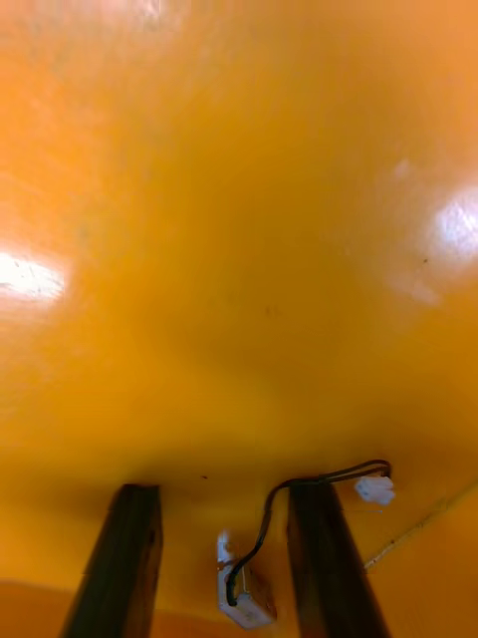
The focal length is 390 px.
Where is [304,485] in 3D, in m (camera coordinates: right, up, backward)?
(0.019, -0.044, -0.097)

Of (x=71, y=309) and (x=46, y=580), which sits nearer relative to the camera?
(x=71, y=309)

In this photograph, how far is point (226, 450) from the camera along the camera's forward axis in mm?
92

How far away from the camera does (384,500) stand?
0.103m

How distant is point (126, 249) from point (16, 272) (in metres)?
0.019

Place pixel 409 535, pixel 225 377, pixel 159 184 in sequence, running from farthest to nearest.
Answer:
pixel 409 535 → pixel 225 377 → pixel 159 184

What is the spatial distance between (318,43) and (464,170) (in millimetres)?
30

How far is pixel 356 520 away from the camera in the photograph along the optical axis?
11.0 centimetres

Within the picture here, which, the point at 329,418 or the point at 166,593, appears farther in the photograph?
the point at 166,593

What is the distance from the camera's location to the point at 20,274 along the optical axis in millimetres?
66

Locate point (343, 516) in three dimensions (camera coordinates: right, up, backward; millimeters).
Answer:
(26, -47, -88)

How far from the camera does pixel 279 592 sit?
128 millimetres

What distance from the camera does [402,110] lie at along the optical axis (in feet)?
0.185

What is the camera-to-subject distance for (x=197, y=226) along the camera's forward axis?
0.064 meters

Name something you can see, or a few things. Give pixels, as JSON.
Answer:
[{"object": "black cable", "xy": [267, 508]}]

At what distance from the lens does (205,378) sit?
8.0 centimetres

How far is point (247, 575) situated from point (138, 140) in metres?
0.123

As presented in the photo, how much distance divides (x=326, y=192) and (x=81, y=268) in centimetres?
4.2
